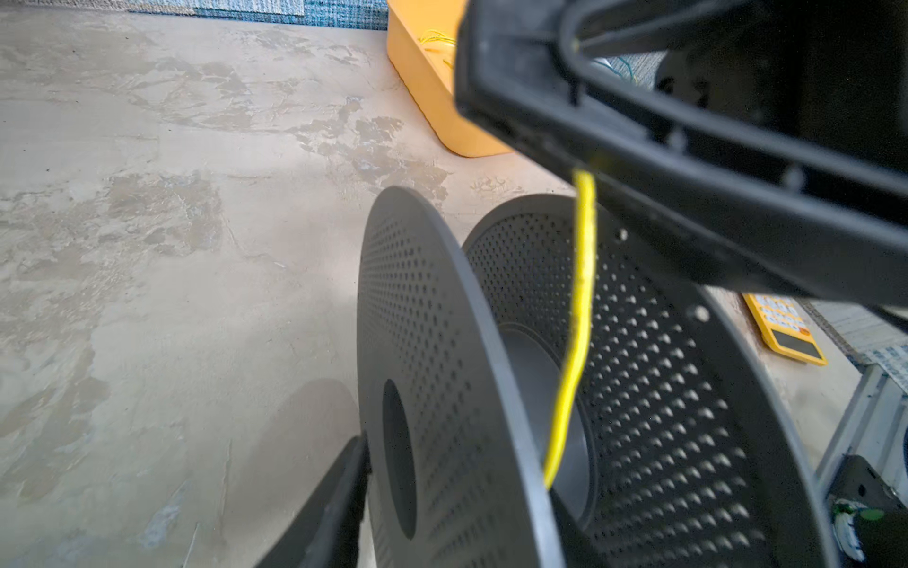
The left-right offset of the yellow bin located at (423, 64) with respect to the end effector is 0.8 centimetres left.
The approach depth from the fingertips to the yellow bin is about 35.9 centimetres.
